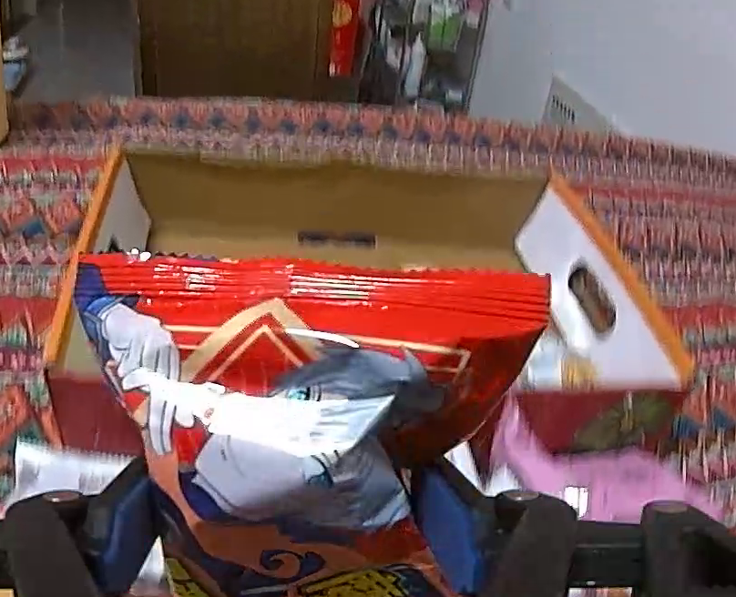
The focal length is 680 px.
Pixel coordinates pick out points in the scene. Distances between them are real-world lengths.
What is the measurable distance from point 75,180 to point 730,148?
40.64 inches

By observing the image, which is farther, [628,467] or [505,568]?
[628,467]

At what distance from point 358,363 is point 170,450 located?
36 mm

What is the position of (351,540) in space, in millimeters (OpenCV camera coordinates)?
(-3, 45, 122)

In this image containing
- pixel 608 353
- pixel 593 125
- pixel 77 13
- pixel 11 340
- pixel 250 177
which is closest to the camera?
pixel 11 340

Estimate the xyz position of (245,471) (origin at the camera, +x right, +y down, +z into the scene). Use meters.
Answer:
(-0.020, 0.029, 0.111)

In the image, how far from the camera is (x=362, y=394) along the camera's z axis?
0.117 meters

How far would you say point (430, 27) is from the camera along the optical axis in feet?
6.363

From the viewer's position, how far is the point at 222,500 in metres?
0.112

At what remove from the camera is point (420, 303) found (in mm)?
121

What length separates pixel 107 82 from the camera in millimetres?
2700

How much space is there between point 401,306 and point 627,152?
76.0 centimetres

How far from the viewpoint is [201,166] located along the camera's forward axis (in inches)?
17.94

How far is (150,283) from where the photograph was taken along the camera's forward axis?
123 mm

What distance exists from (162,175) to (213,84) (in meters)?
0.781

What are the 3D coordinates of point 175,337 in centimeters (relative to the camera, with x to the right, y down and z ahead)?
(-3.4, 0.7, 11.8)

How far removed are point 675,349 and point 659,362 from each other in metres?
0.013

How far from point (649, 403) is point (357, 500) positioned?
0.264 meters

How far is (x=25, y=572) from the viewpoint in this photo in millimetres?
73

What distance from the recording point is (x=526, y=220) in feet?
1.715

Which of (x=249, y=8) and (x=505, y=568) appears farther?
(x=249, y=8)

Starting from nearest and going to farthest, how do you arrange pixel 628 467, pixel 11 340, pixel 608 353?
pixel 628 467 → pixel 11 340 → pixel 608 353

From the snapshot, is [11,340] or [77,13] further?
[77,13]
